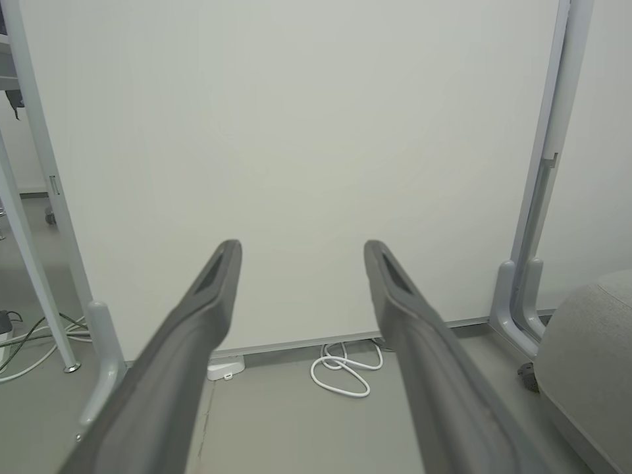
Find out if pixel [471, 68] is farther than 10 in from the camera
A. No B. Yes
B.
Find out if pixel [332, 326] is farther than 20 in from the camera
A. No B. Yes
B.
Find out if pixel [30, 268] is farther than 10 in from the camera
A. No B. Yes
B.
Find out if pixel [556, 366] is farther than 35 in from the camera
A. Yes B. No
B.
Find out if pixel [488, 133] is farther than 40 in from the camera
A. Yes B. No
B.
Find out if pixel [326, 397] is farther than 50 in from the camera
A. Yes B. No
B.
